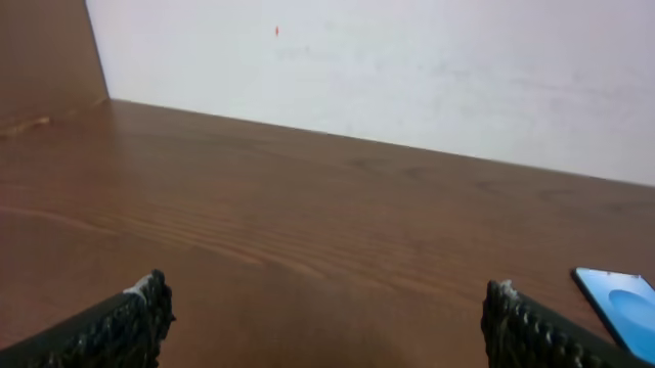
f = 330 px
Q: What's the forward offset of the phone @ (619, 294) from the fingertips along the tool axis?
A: Still 0.178 meters.
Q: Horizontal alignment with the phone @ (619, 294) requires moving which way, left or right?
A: I'm going with right.
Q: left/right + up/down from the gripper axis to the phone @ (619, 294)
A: The gripper should go 0.291 meters right and 0.173 meters down.
